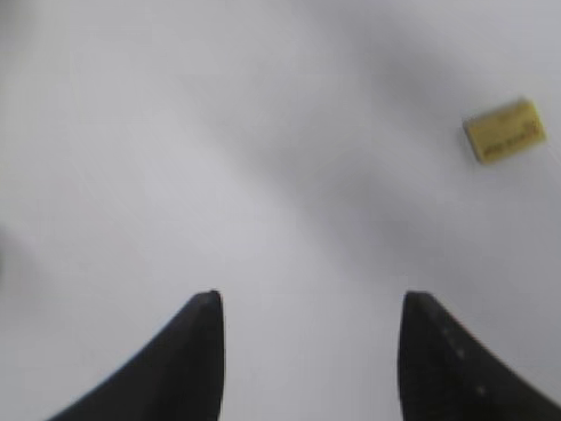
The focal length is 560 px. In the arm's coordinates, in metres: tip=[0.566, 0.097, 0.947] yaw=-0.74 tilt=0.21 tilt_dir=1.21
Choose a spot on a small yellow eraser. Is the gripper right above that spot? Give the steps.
Small yellow eraser: pixel (502, 133)
Spot straight below the gripper: (331, 193)
Gap right in the image ≈ 0.080 m
Gap up in the image ≈ 0.032 m
Image right, in the arm's axes = (cos(yaw), sin(yaw)) = (cos(-0.74), sin(-0.74)) = (0.738, -0.674)
Image up, in the arm's axes = (-sin(yaw), cos(yaw)) = (0.674, 0.738)
Move = gap right × image right + gap up × image up = 0.080 × (0.738, -0.674) + 0.032 × (0.674, 0.738) = (0.081, -0.030) m
Goal = tip + move = (0.566, 0.097) + (0.081, -0.030) = (0.647, 0.067) m
Length of the move = √(0.081² + (-0.030)²) = 0.086 m
Lined up (within 0.02 m)? 0.086 ≥ 0.02, so no
